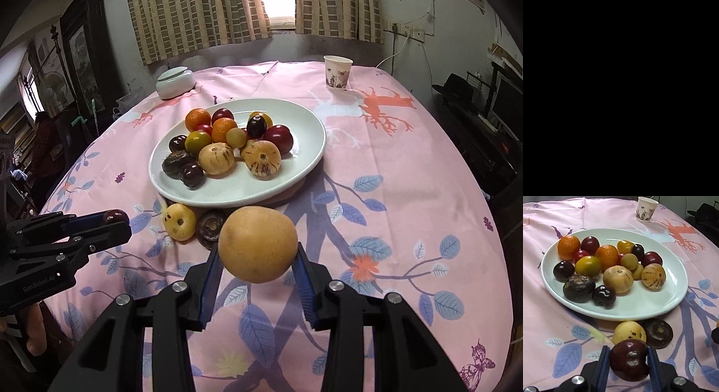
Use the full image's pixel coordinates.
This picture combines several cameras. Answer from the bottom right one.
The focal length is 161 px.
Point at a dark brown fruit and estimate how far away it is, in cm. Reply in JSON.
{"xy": [659, 332], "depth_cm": 20.3}
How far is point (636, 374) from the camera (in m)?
0.11
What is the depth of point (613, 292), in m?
0.22
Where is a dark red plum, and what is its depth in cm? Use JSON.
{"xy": [629, 360], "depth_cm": 11.4}
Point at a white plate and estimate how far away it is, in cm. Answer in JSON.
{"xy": [649, 308], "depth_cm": 24.4}
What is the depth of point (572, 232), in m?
0.37
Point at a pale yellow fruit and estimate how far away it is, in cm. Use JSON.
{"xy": [629, 331], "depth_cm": 17.8}
